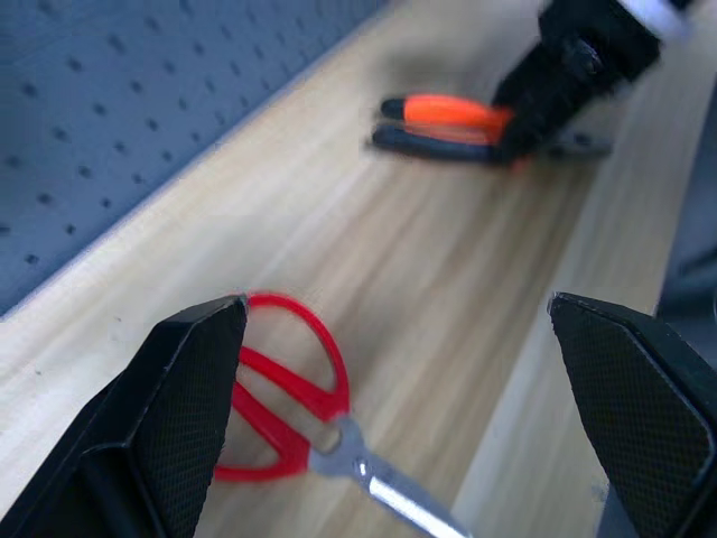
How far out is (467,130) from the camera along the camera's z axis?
0.308 meters

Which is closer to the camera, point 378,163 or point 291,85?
point 378,163

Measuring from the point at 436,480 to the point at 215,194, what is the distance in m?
0.212

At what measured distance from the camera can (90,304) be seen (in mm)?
238

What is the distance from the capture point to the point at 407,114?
316 mm

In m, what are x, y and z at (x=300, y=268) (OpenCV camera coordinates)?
(-0.032, -0.002, 0.253)

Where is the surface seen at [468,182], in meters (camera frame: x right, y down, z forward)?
(0.074, -0.060, 0.293)

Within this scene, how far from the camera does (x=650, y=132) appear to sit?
1.055ft

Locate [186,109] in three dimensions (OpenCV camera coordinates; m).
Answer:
(-0.115, -0.111, 0.300)

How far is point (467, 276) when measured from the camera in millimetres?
249

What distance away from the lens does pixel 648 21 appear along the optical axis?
20.8 centimetres

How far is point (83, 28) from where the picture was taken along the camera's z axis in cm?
21.6

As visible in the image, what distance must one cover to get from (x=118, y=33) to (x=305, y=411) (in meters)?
0.219

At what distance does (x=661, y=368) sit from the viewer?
67 mm

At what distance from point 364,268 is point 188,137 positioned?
166mm

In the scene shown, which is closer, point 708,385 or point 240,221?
point 708,385

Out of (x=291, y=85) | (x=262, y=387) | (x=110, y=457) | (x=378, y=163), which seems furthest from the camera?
(x=291, y=85)

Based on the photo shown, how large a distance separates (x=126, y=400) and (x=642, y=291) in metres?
0.263

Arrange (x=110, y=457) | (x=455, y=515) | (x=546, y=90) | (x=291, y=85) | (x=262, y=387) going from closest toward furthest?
(x=110, y=457) < (x=455, y=515) < (x=262, y=387) < (x=546, y=90) < (x=291, y=85)

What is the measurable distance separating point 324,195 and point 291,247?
0.150 feet

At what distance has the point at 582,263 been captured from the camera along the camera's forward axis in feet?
0.833

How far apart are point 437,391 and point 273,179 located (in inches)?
6.81

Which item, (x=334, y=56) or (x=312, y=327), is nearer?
(x=312, y=327)
